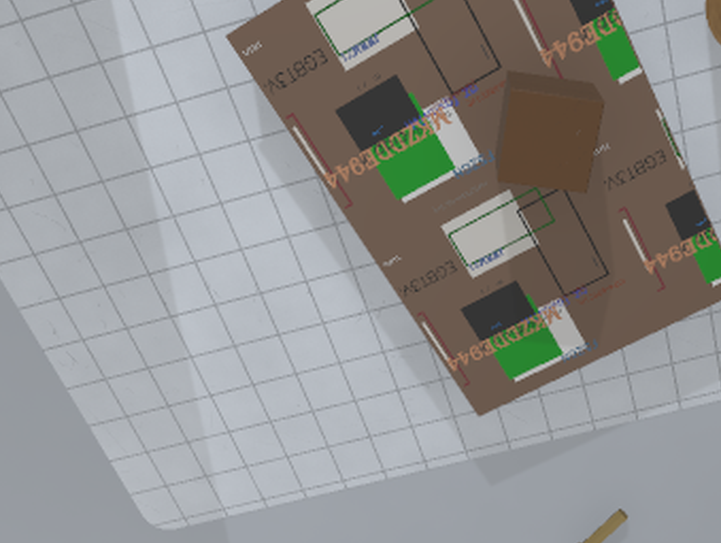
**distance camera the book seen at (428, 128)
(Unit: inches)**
about 14.9in

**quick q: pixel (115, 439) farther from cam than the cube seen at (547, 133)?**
yes

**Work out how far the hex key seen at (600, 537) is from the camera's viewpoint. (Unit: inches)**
about 18.7in

